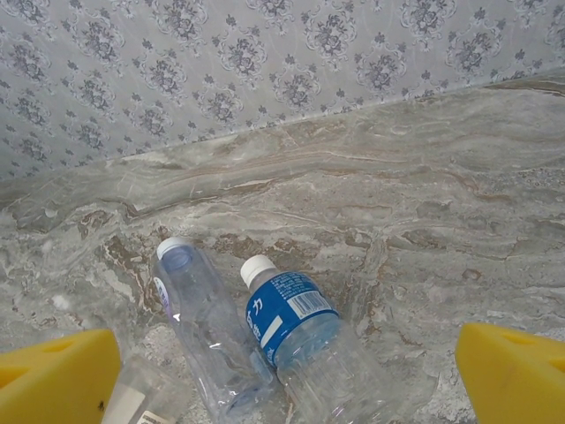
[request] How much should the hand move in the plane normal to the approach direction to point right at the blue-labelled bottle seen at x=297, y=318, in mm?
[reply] right by 9; down by 99
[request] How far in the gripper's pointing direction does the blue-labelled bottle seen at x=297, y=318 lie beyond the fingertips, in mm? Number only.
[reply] 118
